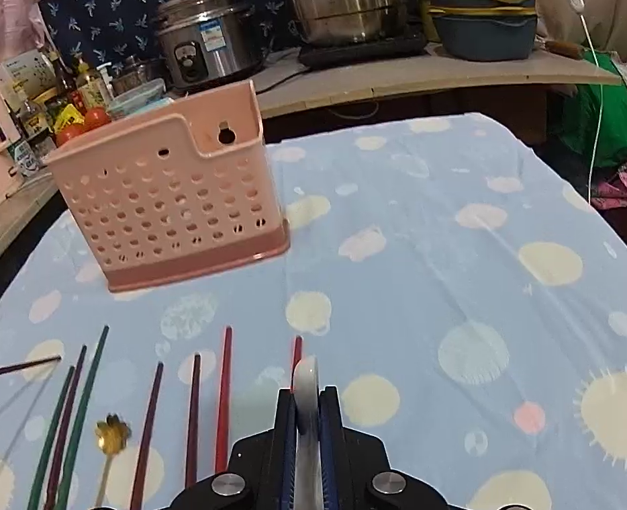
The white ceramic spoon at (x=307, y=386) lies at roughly 5.0 in from the camera.
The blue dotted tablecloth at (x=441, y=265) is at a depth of 12.3 in.
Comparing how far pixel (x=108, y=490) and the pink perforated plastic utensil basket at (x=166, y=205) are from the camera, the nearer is pixel (x=108, y=490).
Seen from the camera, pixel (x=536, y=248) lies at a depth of 12.0 in.
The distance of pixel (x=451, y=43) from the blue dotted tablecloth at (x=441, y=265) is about 25.6 in.
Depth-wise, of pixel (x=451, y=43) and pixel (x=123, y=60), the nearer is pixel (x=451, y=43).
